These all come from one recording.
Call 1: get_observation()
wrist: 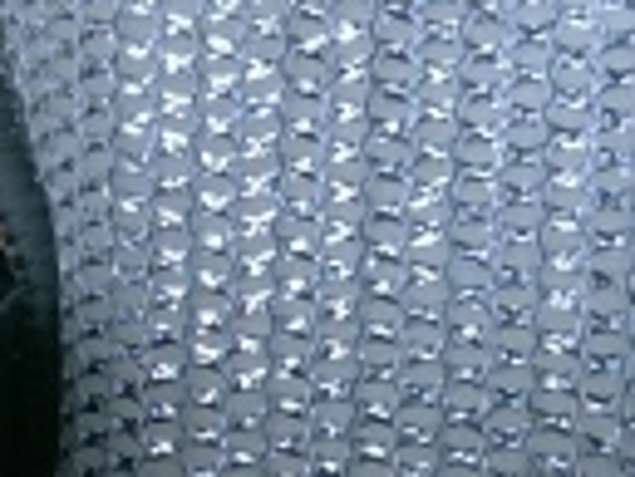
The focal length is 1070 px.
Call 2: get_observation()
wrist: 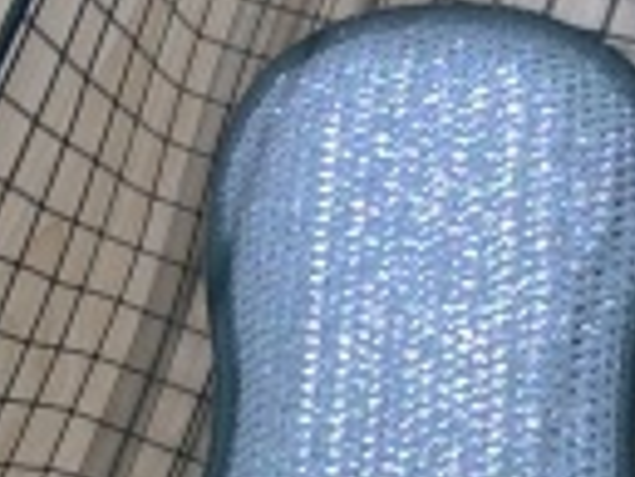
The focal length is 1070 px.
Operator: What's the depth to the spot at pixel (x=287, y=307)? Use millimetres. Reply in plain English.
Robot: 216 mm from the camera.
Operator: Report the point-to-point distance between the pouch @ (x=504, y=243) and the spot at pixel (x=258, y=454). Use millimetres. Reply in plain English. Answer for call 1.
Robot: It's about 24 mm.
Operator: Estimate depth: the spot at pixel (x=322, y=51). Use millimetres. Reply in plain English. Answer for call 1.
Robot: 76 mm or so.
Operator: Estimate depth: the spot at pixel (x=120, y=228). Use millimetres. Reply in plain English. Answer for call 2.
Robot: Roughly 256 mm from the viewpoint.
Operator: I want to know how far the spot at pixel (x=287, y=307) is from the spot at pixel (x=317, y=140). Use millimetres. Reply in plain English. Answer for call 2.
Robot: About 36 mm, straight-line.
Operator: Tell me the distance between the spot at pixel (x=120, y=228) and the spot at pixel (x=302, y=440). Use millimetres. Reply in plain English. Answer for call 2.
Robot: That's roughly 78 mm.
